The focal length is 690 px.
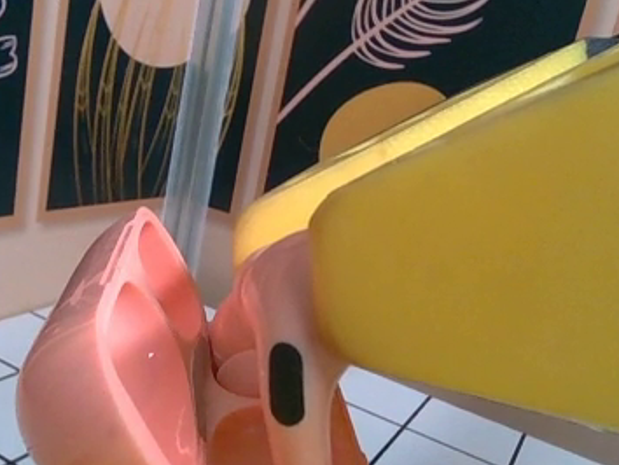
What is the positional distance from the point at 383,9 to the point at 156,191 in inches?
13.81

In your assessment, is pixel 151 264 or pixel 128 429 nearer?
pixel 128 429

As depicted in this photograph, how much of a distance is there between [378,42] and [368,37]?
1.4 cm

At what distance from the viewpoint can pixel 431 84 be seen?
0.786 metres

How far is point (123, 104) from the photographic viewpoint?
0.777 m

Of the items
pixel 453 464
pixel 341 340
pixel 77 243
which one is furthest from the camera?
pixel 77 243

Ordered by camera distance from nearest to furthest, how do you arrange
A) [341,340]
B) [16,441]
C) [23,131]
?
[341,340] < [16,441] < [23,131]

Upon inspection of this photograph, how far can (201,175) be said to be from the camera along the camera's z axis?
0.903 meters

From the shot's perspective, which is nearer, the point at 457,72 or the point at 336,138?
the point at 457,72

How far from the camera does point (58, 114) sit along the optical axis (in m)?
0.693

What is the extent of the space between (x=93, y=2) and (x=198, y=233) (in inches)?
13.03

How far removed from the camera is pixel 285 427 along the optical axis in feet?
0.225

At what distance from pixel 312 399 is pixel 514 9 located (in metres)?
0.746

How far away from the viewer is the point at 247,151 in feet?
2.916

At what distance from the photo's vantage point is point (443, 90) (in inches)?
30.79

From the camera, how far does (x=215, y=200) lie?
0.915 metres

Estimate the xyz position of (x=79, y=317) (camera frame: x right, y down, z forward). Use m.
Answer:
(-0.023, 0.009, 0.069)

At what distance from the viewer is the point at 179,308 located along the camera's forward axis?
0.100 m

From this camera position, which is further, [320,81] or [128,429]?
[320,81]

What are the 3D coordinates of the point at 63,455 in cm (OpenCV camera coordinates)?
(-2.4, 2.2, 6.5)

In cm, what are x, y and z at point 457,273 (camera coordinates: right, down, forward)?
(1.2, 0.3, 5.7)

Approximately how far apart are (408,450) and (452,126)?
570 millimetres

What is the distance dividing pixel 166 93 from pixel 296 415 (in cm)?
81.8
